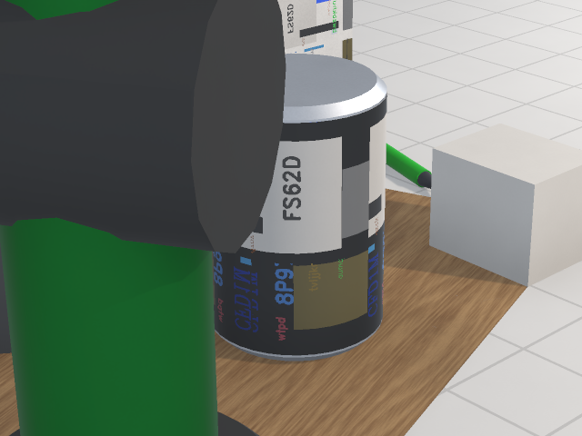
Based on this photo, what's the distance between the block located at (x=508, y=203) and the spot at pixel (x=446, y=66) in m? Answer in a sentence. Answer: In the real scene, the block located at (x=508, y=203) and the spot at pixel (x=446, y=66) are separated by 0.312 m, point to point.
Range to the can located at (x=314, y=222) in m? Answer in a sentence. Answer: The can located at (x=314, y=222) lies at roughly 0.541 m from the camera.
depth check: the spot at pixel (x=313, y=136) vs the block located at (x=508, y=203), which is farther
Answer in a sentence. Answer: Of the spot at pixel (x=313, y=136) and the block located at (x=508, y=203), the camera is farther from the block located at (x=508, y=203).
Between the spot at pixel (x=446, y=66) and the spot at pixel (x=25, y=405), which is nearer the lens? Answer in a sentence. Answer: In the comparison between the spot at pixel (x=25, y=405) and the spot at pixel (x=446, y=66), the closer to the camera is the spot at pixel (x=25, y=405).
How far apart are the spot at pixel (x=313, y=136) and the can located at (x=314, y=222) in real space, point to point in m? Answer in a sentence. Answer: The segment joining the spot at pixel (x=313, y=136) and the can located at (x=314, y=222) has a length of 0.036 m.
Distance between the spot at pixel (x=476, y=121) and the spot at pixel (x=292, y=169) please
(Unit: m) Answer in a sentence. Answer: A straight line from the spot at pixel (x=476, y=121) to the spot at pixel (x=292, y=169) would be 0.317 m long.
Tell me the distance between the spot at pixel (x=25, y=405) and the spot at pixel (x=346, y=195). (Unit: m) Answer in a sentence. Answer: The actual distance between the spot at pixel (x=25, y=405) and the spot at pixel (x=346, y=195) is close to 0.180 m.
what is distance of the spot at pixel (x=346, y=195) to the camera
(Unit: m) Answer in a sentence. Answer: From where the picture was taken, the spot at pixel (x=346, y=195) is about 0.542 m away.
